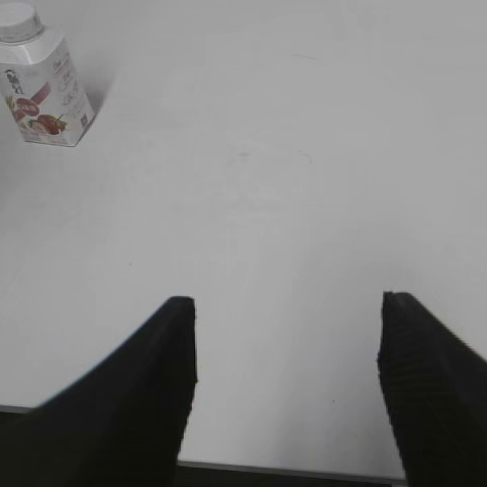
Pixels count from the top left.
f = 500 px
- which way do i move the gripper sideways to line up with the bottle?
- Left.
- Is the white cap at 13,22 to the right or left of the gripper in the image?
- Left.
